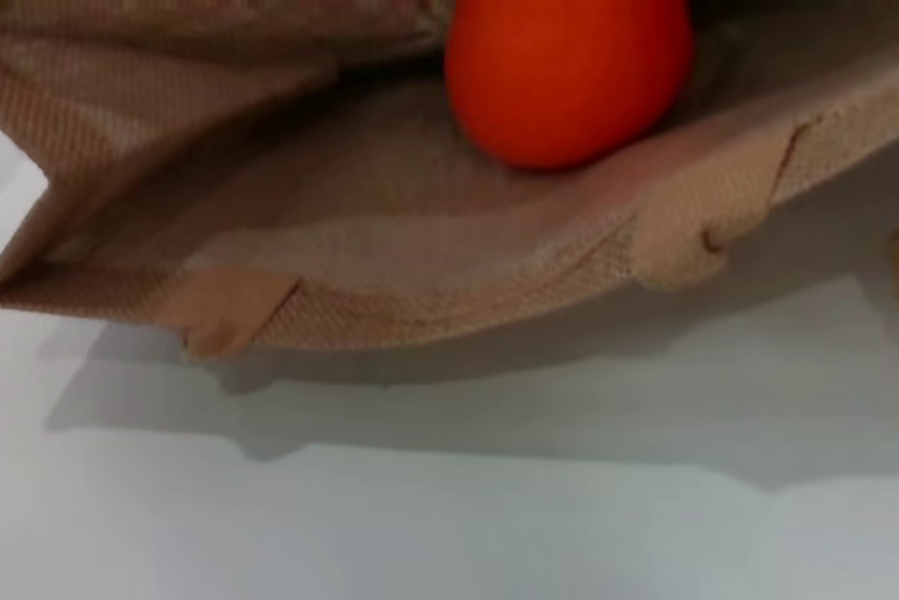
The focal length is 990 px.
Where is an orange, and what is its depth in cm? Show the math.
Location: (555, 81)
Edges: (448, 84), (682, 84)
Size in the image = 682 - 448 = 234 px
True size ≈ 7.5 cm
Depth = focal length · true size / size in the image = 990 · 7.5 / 234 = 31.7 cm
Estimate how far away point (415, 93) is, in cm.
38.8
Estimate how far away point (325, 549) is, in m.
0.290
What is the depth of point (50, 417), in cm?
37.1
